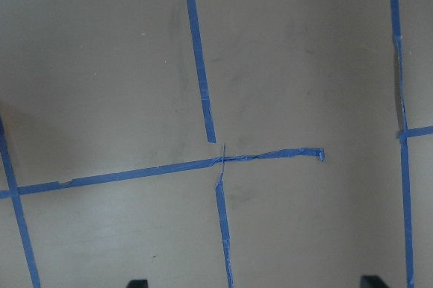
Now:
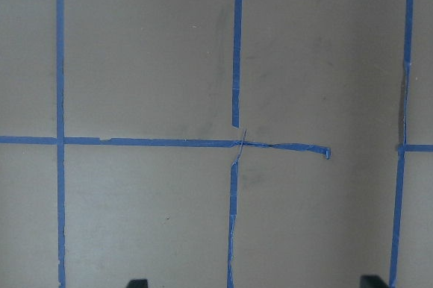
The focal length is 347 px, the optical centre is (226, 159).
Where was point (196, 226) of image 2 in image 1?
[187, 259]
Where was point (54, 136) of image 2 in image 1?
[6, 188]
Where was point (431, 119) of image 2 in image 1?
[431, 97]
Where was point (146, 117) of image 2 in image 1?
[108, 149]
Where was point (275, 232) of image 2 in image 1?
[276, 250]
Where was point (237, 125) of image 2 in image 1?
[213, 141]
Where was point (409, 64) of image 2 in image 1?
[399, 38]
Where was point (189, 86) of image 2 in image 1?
[151, 104]
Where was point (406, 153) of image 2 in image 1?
[408, 139]
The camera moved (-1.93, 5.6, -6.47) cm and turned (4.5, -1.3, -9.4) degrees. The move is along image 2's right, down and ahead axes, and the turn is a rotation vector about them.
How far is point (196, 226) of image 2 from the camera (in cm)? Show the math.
Same point in image 1: (187, 259)
Lens distortion: small
Corrected for the turn = (187, 259) rotated by (-4.5, 1.3, 9.4) degrees = (176, 281)
Shift in y = 281 - 226 = 55 px
Pixels from centre = 281 - 159 = 122 px
Depth = (focal length · move down - pixels from centre · move ahead) / shift = (347 · 5.6 - 122 · (-6.47)) / 55 = (1943.2 - (-789.34)) / 55 = 2732.54 / 55 = 49.7 cm
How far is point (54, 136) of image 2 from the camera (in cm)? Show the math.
Same point in image 1: (6, 188)
Lens distortion: small
Corrected for the turn = (6, 188) rotated by (-4.5, 1.3, 9.4) degrees = (12, 179)
Shift in y = 179 - 136 = 43 px
Pixels from centre = 179 - 159 = 20 px
Depth = (focal length · move down - pixels from centre · move ahead) / shift = (347 · 5.6 - 20 · (-6.47)) / 43 = (1943.2 - (-129.4)) / 43 = 2072.6 / 43 = 48.2 cm
